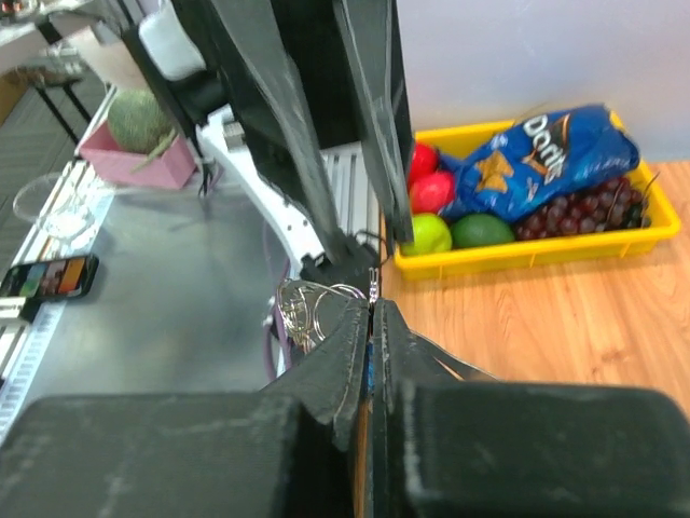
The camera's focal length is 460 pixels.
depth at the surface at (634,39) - 23.8 inches
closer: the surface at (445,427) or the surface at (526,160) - the surface at (445,427)
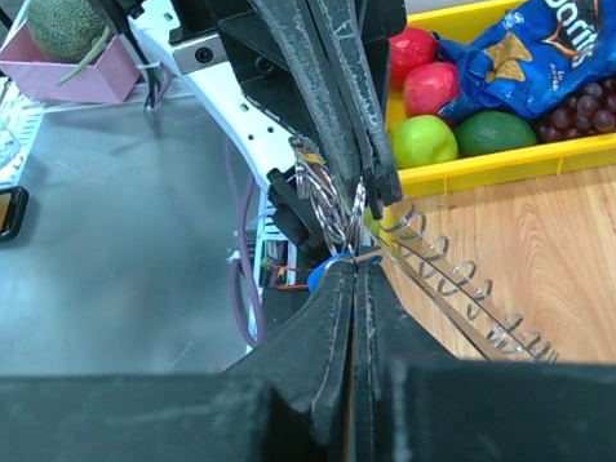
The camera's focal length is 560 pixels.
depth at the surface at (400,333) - 3.7 inches
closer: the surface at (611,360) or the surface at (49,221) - the surface at (611,360)
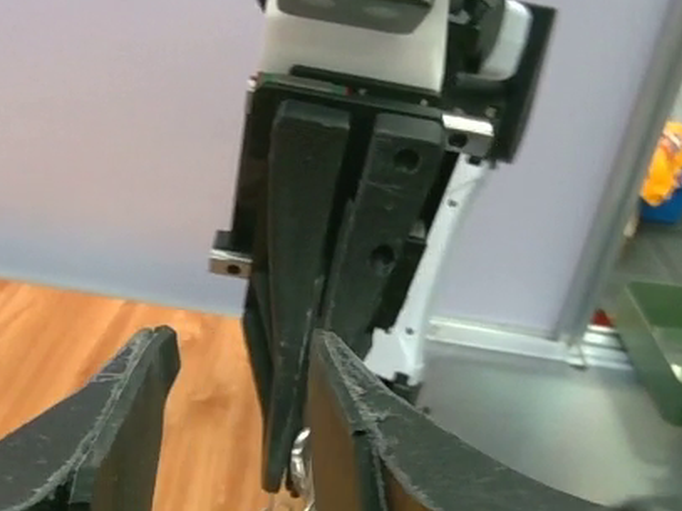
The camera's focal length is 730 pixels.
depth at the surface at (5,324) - 32.3 inches
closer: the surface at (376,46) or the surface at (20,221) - the surface at (376,46)
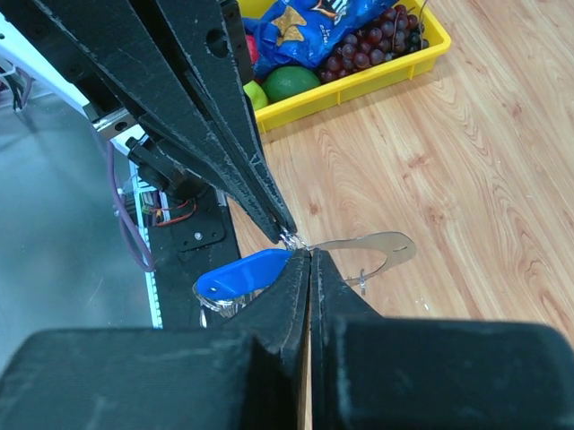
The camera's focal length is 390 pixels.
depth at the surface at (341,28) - 21.2 inches
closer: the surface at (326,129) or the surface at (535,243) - the surface at (535,243)
